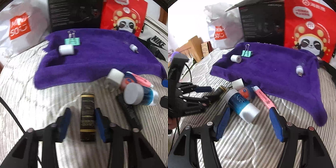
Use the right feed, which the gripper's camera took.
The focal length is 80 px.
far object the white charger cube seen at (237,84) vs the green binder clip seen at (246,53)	green binder clip
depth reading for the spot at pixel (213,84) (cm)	24.6
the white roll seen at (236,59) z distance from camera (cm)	27.4
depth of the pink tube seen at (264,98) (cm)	17.6
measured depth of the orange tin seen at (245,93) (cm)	18.4
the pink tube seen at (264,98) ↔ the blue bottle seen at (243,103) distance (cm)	5.5
